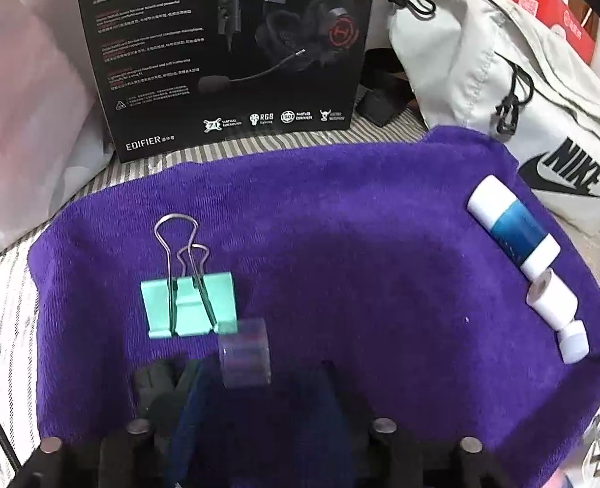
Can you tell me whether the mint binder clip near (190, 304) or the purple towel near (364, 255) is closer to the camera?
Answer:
the mint binder clip
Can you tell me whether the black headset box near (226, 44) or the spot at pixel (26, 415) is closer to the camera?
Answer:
the spot at pixel (26, 415)
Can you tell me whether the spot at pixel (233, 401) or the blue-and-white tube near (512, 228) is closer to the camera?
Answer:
the spot at pixel (233, 401)
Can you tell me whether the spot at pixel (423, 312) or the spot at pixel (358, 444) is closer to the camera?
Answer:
the spot at pixel (358, 444)
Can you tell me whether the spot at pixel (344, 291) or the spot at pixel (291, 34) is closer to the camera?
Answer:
the spot at pixel (344, 291)
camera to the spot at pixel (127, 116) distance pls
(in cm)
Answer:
18.7 centimeters
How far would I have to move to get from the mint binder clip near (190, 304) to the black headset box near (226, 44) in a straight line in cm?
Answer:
18.0 centimeters
